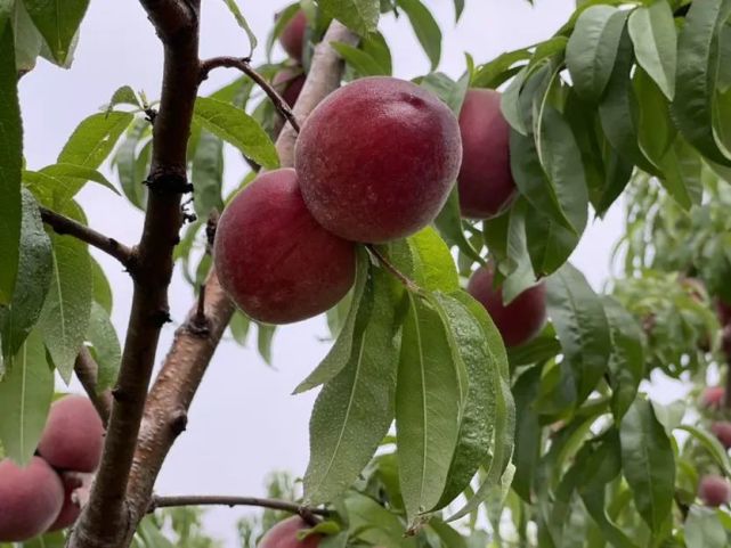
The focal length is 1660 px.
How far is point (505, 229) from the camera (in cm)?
97.9
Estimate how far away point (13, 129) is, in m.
0.585
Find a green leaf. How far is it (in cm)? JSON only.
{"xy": [355, 403], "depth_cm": 71.1}
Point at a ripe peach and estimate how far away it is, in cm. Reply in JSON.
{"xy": [378, 160], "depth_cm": 68.1}
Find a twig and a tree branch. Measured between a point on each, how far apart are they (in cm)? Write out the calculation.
Twig: at (232, 504), depth: about 90.7 cm
Tree branch: at (217, 312), depth: about 91.6 cm
Gap across the image: about 10.5 cm
Depth gap = 91.6 - 90.7 = 0.9 cm
Distance = sqrt(gap across the image^2 + depth gap^2) = sqrt(10.5^2 + 0.9^2) = 10.5 cm
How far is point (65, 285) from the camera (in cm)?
73.8
